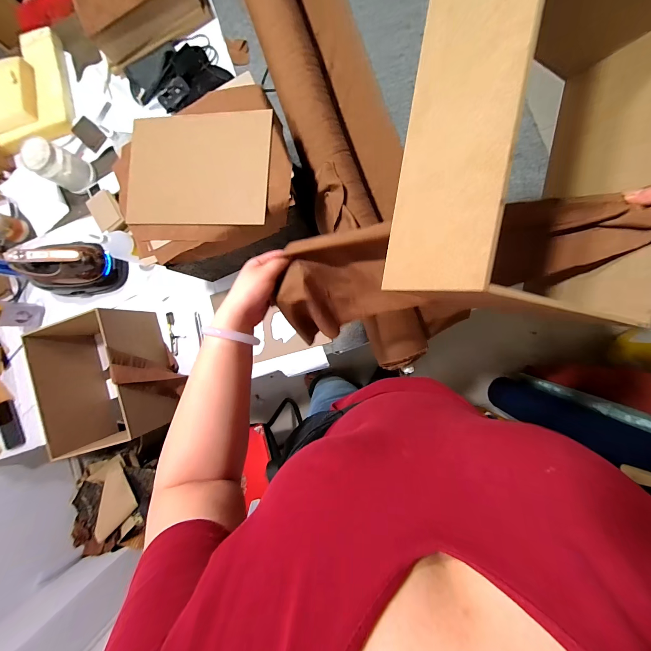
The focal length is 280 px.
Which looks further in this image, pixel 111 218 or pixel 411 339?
pixel 111 218

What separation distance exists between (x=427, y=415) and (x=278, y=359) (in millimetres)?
604

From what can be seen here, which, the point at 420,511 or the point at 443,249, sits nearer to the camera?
the point at 420,511

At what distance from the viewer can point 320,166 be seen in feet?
2.328

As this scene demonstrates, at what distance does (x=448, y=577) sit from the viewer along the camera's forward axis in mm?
172

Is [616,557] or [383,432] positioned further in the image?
[383,432]

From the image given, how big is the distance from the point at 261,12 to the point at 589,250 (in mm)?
976

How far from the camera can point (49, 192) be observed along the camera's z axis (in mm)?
1104

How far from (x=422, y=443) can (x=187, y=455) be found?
282mm

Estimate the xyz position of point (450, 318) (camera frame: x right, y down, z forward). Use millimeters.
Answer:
(345, -18, 783)

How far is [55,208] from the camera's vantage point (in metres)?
1.115

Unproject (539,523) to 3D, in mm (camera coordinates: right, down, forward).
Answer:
(126, 117, 168)

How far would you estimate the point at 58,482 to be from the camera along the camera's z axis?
47.39 inches

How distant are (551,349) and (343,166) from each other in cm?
130.1

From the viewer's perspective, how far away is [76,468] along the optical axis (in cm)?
124.1

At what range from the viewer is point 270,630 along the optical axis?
0.160 m

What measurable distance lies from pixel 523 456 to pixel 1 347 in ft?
4.834

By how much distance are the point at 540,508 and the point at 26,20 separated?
232.2 cm

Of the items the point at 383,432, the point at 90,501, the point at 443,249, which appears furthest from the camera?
the point at 90,501

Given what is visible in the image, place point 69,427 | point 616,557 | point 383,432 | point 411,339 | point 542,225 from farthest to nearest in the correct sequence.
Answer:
point 69,427 → point 411,339 → point 542,225 → point 383,432 → point 616,557

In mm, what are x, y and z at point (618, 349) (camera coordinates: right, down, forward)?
(1269, 102, 1232)

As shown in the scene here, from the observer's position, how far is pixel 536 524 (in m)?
0.168

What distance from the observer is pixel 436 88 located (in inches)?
10.97
